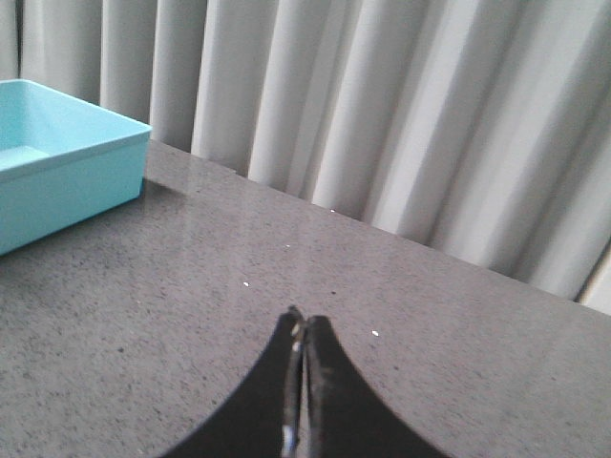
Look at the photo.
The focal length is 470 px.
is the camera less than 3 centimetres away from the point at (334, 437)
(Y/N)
N
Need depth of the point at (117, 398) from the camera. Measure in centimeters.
36.9 centimetres
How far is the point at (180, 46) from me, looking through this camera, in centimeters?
75.1 centimetres
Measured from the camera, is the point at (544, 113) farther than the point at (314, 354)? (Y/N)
Y
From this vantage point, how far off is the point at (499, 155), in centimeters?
64.3 centimetres
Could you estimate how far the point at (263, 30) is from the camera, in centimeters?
70.7 centimetres
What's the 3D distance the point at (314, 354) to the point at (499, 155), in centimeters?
62.1 centimetres
